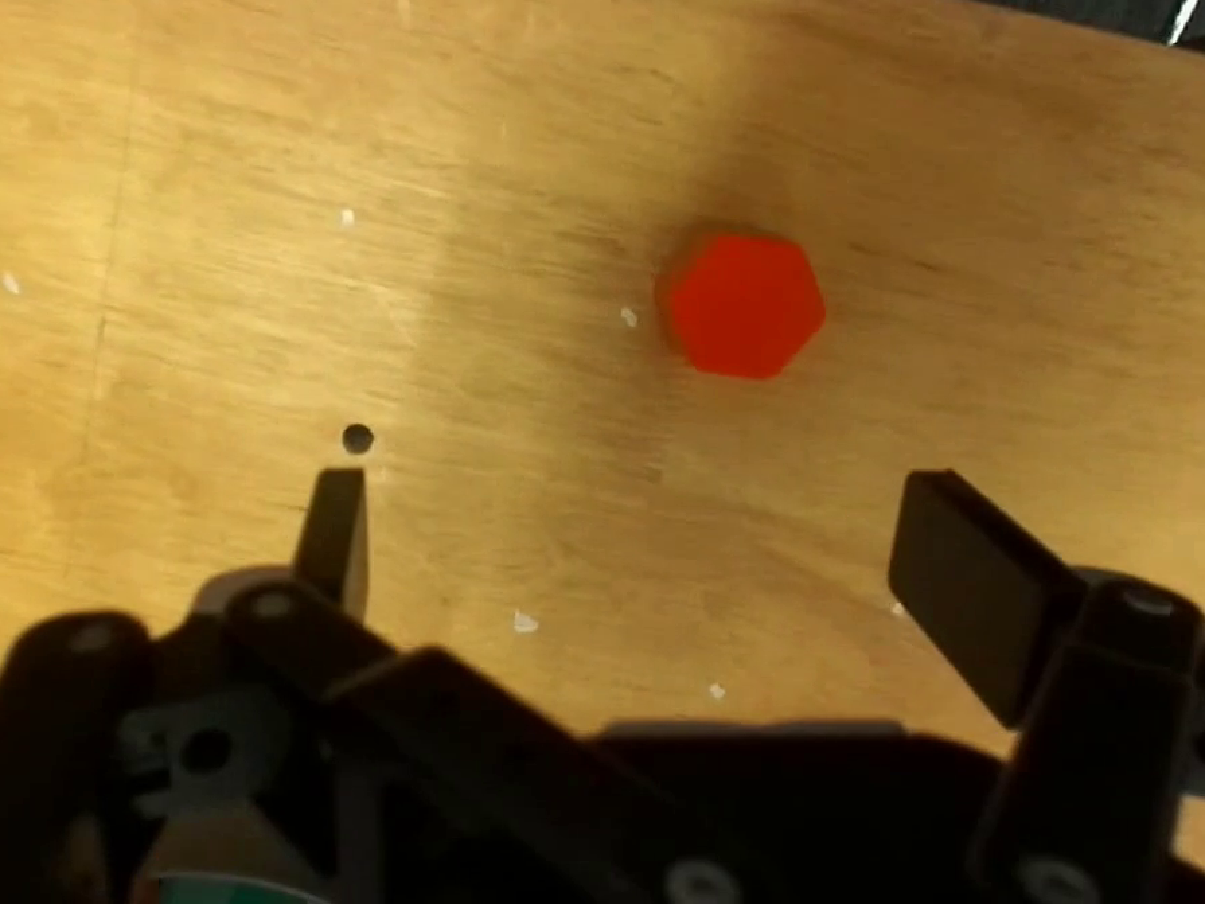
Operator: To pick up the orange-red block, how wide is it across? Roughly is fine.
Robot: 4 cm
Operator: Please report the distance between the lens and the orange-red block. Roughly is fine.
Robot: 25 cm
